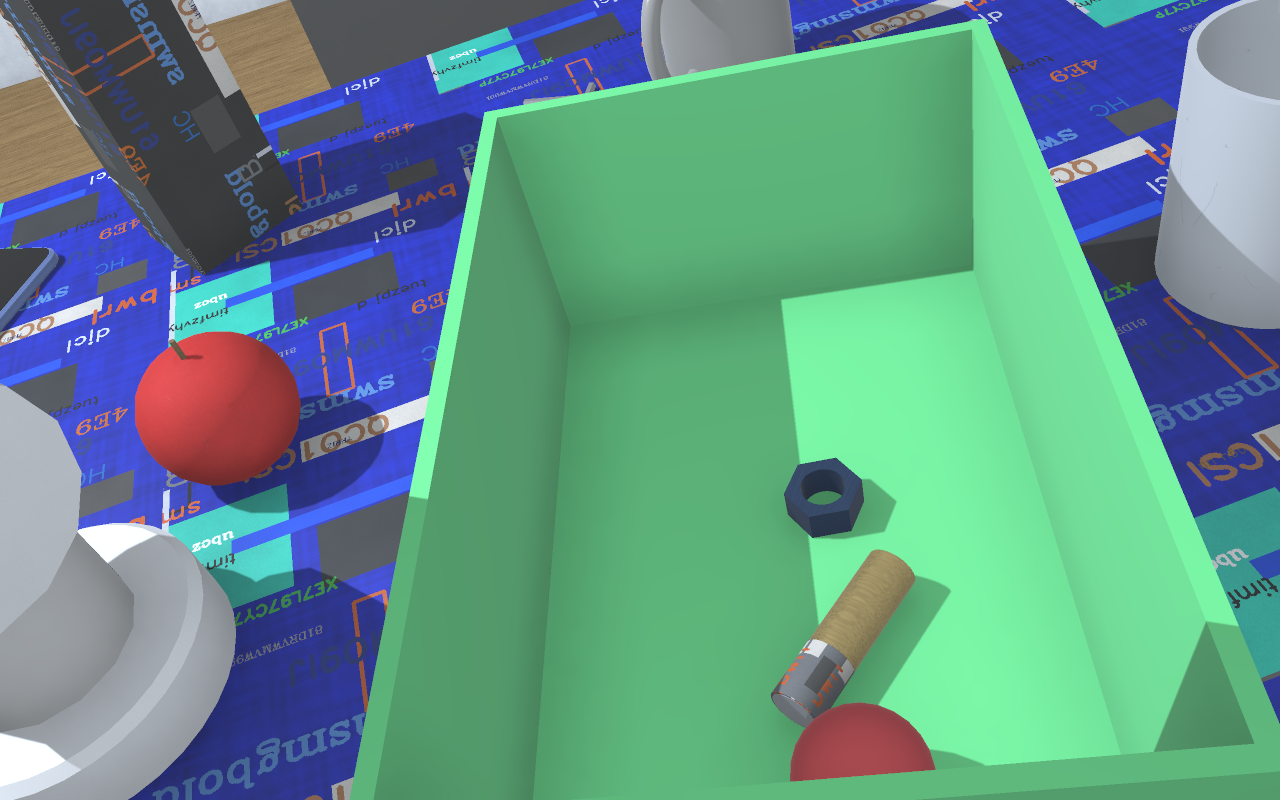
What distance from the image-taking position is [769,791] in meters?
0.23

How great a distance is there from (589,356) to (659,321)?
0.04 m

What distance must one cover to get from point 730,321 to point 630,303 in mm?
48

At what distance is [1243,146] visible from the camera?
0.40 metres

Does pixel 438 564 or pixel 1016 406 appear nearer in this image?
pixel 438 564

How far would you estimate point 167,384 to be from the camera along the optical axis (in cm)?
46.9

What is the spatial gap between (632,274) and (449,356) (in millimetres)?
170

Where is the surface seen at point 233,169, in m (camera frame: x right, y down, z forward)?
(-0.228, -0.129, 0.620)

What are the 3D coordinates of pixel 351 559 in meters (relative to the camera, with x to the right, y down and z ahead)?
(-0.121, 0.067, 0.464)

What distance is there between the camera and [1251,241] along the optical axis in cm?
41.9

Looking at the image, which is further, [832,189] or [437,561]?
[832,189]

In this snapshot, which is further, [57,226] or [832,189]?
[57,226]

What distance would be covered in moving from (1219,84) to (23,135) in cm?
309.0

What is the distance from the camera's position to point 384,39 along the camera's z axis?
216.2 centimetres

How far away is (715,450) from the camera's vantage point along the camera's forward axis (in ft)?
1.50

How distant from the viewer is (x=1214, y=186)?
0.41 metres

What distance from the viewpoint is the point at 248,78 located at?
2.79 m
